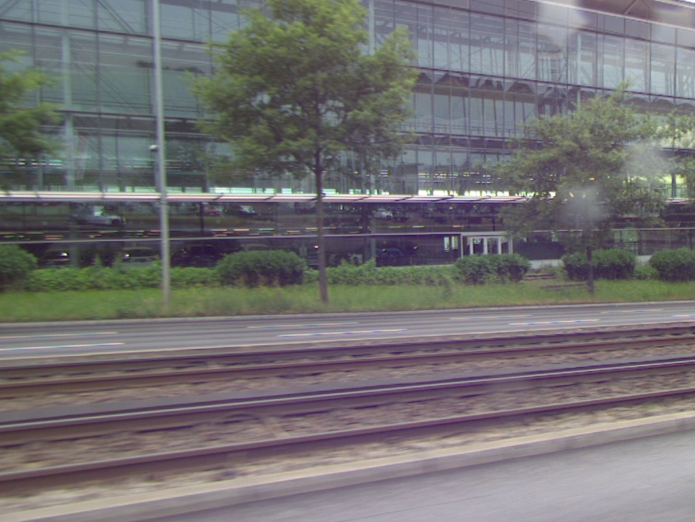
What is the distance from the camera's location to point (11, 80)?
19.7 meters

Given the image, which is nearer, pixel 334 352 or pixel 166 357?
pixel 166 357

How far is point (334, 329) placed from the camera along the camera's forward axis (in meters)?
14.4

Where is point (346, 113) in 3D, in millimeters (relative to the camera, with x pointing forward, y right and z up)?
(23841, 5, 5020)

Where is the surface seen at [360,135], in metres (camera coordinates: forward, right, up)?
(21.59, 0.46, 3.89)

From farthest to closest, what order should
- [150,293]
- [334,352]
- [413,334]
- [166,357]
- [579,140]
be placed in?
[579,140]
[150,293]
[413,334]
[334,352]
[166,357]

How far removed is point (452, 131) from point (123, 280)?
70.4ft

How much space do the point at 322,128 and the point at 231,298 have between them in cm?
587

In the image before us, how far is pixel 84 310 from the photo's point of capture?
19.9 meters

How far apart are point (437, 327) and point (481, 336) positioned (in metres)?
2.39

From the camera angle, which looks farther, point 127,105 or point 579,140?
point 127,105

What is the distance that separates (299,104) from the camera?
84.0 ft

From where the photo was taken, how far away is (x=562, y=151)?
26239 millimetres

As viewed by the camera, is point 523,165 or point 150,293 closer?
point 150,293

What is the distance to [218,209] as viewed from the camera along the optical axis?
53.1 metres

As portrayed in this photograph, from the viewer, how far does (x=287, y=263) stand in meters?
29.2

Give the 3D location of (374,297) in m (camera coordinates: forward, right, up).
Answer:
(23.85, 1.02, -1.24)

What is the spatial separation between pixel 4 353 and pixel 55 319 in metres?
8.18

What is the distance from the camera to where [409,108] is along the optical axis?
23.0m

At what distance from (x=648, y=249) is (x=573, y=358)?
32344mm

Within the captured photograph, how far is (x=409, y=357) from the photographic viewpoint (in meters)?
9.61

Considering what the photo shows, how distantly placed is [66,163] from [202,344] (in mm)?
25175

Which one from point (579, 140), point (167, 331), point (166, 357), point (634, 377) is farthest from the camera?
point (579, 140)
